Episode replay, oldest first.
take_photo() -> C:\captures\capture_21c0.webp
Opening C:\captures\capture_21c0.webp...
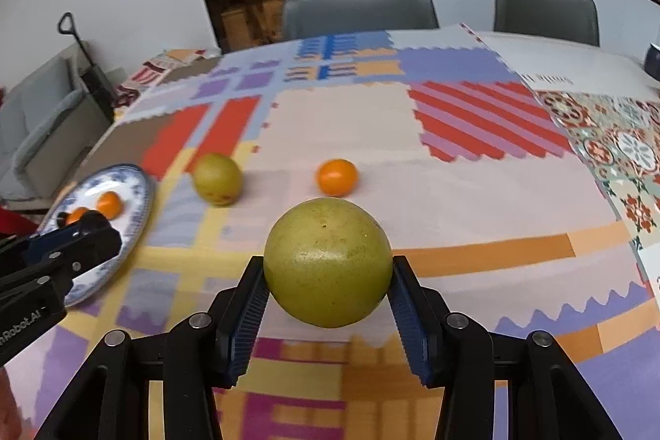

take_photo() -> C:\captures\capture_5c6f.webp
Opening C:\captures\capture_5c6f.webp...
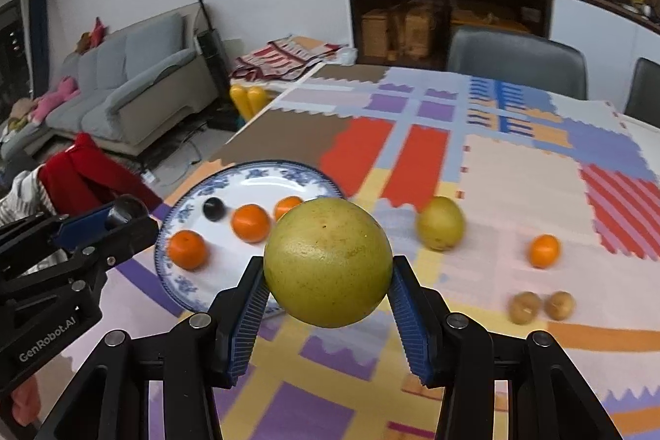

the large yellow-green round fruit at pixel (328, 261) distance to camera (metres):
0.09
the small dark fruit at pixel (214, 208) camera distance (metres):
0.32
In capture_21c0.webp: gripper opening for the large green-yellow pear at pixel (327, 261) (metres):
0.05
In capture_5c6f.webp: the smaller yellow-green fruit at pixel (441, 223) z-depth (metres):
0.25
